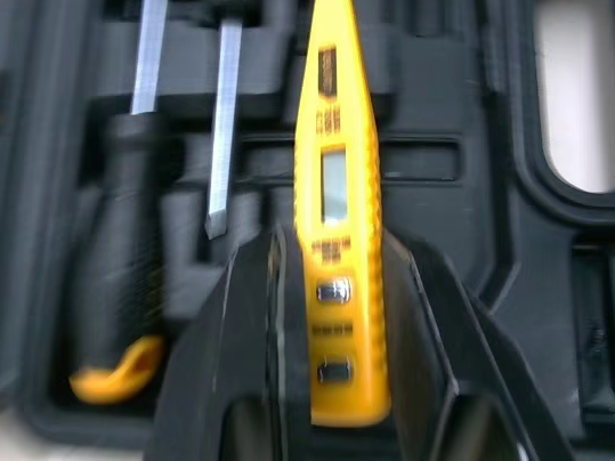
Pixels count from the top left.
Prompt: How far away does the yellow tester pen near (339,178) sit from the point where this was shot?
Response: Approx. 9.6 centimeters.

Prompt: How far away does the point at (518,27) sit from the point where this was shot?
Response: Approx. 12.9 centimeters.

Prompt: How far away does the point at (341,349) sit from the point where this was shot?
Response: Approx. 8.7 centimeters.

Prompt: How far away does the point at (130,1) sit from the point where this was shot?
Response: Approx. 14.6 centimeters.

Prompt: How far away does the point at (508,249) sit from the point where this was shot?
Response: Approx. 12.2 centimeters.

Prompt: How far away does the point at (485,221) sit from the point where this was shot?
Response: Approx. 12.5 centimeters.

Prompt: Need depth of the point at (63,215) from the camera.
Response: Approx. 12.4 centimeters.

